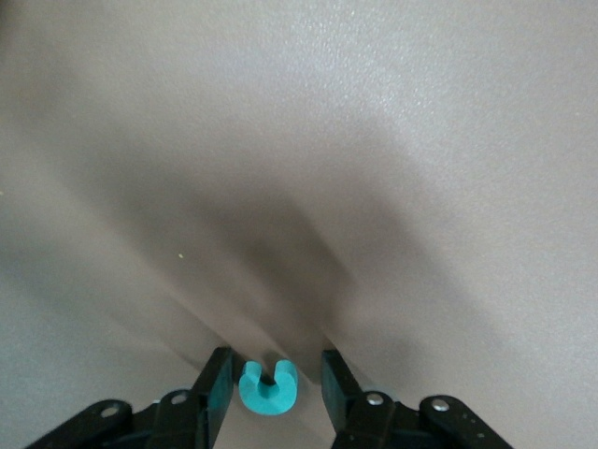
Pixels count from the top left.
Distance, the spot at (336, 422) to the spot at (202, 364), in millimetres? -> 80 mm
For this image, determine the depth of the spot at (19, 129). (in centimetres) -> 13.3 cm
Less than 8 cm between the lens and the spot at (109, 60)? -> Nope
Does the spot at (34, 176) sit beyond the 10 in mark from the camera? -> Nope
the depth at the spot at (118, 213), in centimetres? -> 14.0 cm
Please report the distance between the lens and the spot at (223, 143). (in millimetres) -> 131 mm
